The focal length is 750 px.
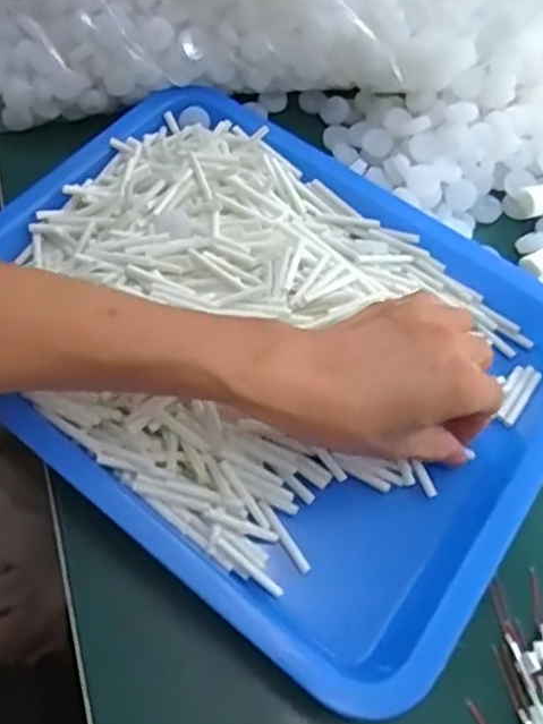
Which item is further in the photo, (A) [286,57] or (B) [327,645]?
(A) [286,57]

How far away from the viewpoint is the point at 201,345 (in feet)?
1.125

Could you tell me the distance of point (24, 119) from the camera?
49.1 cm

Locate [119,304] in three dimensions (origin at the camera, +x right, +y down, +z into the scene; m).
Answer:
(-0.070, -0.027, 0.340)

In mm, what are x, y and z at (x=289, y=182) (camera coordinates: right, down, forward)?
(12, -116, 472)

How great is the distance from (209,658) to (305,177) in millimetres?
288

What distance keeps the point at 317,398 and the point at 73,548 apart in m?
0.148

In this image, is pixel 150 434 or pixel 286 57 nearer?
pixel 150 434

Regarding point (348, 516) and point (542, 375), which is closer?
point (348, 516)

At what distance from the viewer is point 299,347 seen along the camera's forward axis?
13.72 inches

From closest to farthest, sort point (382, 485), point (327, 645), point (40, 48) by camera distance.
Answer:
point (327, 645) → point (382, 485) → point (40, 48)

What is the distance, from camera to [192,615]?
380 millimetres

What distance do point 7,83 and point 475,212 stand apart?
12.86 inches

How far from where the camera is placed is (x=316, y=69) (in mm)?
492

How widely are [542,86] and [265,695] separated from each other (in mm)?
419

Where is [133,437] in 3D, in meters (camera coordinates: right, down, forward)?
(-0.072, 0.038, 0.388)

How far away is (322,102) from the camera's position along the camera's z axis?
538 millimetres

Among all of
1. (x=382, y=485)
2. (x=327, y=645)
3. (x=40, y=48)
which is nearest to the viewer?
(x=327, y=645)

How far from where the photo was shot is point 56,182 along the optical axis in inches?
17.58

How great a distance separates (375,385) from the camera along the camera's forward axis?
0.352 meters

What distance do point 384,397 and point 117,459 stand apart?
138mm

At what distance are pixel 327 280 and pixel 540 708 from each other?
9.11 inches

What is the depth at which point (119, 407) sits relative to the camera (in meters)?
0.391
